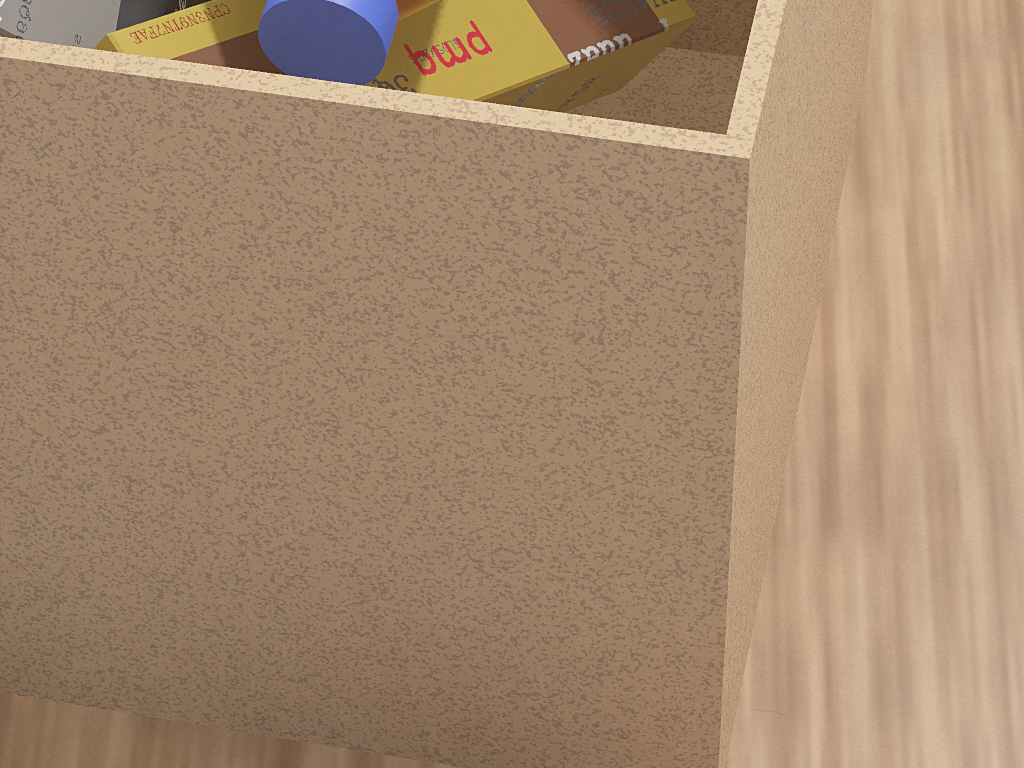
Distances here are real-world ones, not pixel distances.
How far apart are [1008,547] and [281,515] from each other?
205mm

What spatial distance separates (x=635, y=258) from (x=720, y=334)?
2.6 cm

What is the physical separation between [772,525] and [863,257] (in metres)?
0.102

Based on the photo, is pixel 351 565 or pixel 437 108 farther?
pixel 351 565

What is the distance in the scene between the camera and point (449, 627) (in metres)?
0.812

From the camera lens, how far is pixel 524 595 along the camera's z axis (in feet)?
2.616

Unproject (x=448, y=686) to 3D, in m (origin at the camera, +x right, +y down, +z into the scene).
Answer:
(-0.015, 0.071, 0.830)

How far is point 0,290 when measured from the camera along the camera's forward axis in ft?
2.477

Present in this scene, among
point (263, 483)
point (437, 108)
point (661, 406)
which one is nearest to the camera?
point (437, 108)

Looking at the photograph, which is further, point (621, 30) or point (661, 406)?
point (621, 30)

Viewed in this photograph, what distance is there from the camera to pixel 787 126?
0.758 meters

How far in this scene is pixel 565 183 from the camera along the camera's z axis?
695 mm

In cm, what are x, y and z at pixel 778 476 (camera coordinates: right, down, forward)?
(6.7, 2.3, 89.1)

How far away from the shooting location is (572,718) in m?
0.829

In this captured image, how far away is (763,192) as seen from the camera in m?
0.721

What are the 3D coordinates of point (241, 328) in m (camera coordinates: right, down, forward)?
(-0.057, -0.012, 0.748)

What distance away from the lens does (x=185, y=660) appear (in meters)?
0.844

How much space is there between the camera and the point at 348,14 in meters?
0.797

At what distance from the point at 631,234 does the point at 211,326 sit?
10.1cm

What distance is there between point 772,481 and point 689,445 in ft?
0.422

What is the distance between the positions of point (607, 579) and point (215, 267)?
11.9cm

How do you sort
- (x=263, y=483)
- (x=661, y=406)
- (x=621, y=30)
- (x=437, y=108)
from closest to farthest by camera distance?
1. (x=437, y=108)
2. (x=661, y=406)
3. (x=263, y=483)
4. (x=621, y=30)

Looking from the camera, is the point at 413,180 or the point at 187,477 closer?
the point at 413,180
